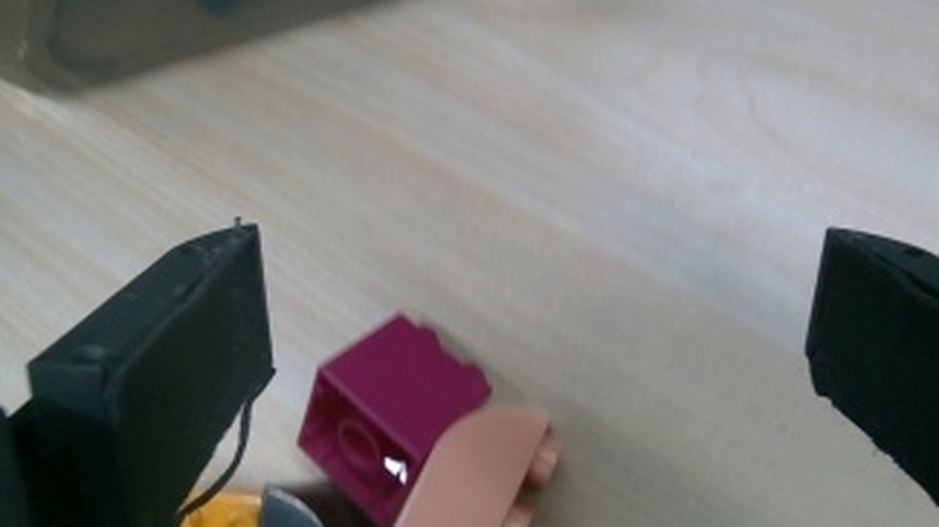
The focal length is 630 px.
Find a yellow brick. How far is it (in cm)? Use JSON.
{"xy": [227, 525], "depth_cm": 14.2}
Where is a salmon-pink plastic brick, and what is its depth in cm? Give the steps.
Location: (476, 496)
Edge pixels: (426, 467), (532, 520)
Apparent size = √((532 - 426)² + (520 - 467)²) = 119 px
Actual size ≈ 2.5 cm
Distance from the camera = focal length × actual size / apparent size = 630 × 2.5 / 119 = 13.2 cm
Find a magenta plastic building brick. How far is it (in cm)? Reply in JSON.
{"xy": [395, 415], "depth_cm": 13.7}
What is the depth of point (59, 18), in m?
0.194
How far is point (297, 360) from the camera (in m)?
0.175
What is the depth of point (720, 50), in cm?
19.3
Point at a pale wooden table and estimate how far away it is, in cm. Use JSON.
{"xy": [676, 154], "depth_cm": 18.3}
